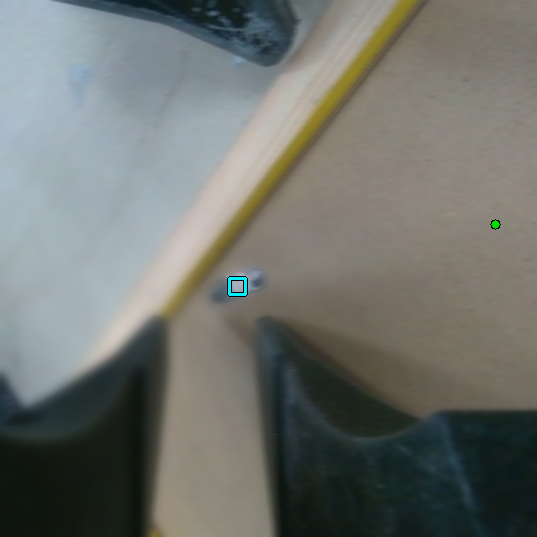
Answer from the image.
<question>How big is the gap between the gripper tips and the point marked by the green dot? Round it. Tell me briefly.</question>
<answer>About 8 cm from the point marked by the green dot.</answer>
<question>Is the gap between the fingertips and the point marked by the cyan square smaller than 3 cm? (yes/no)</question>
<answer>yes</answer>
